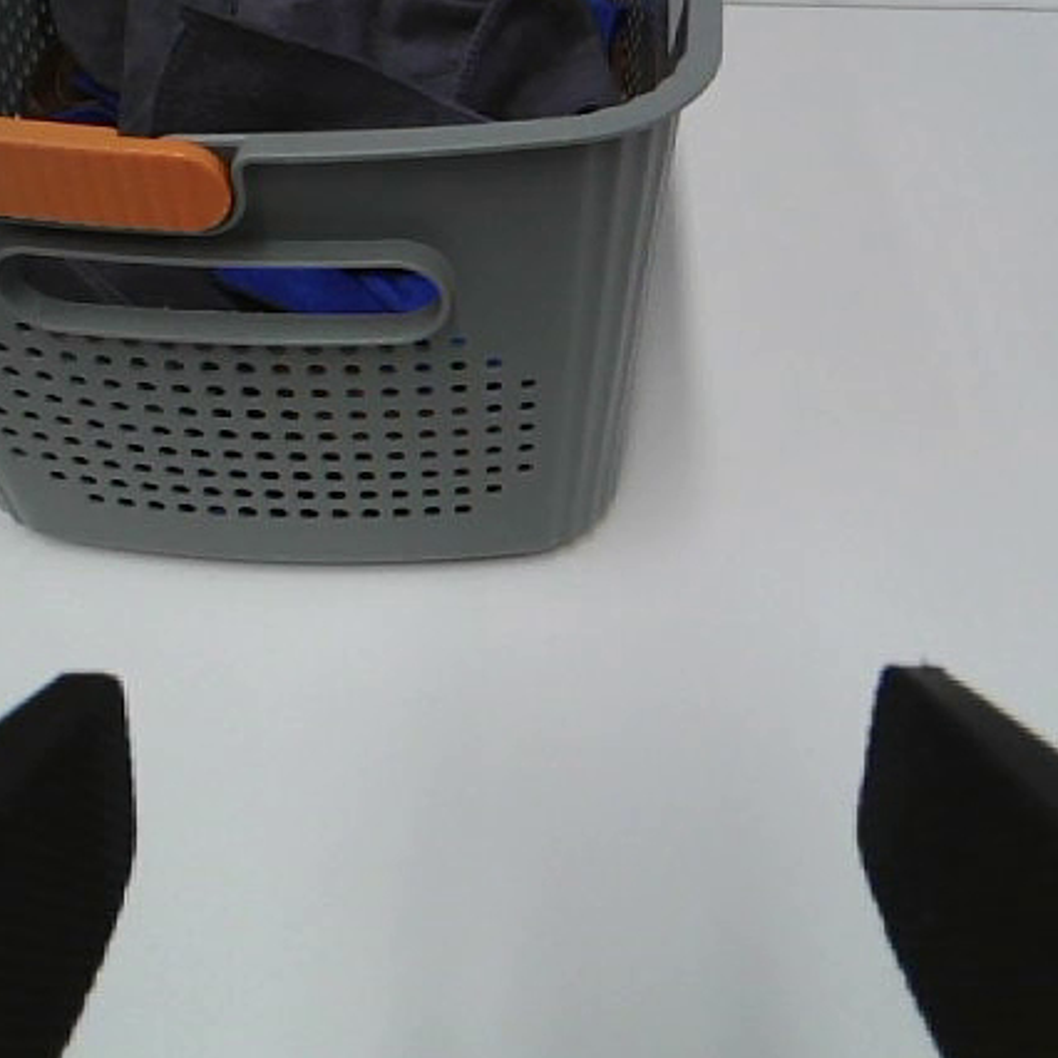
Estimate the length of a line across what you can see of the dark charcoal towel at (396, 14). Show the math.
Physical size ≈ 22.3 cm
Edge pixels: (53, 14), (594, 14)
Size in the image = 594 - 53 = 541 px
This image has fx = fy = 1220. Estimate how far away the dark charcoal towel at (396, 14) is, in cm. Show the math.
Distance = focal length · physical size / size in the image = 1220 · 22.3 / 541 = 50.3 cm
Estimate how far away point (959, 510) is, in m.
0.457
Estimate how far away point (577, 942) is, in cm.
35.2
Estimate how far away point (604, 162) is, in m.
0.299
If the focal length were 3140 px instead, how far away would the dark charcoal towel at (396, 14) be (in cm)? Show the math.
Distance = focal length · physical size / size in the image = 3140 · 22.3 / 541 = 129.4 cm
